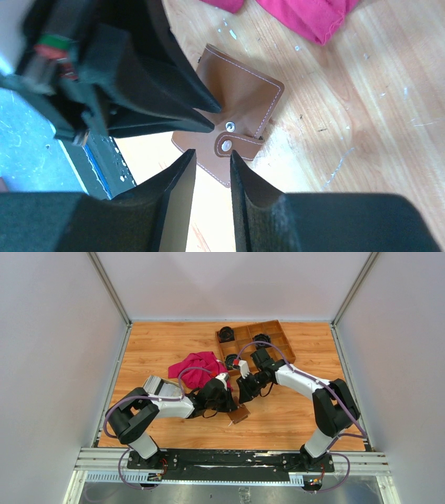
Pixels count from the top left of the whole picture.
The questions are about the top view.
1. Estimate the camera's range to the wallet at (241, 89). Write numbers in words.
Eighteen centimetres.
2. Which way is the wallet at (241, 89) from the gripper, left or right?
Right.
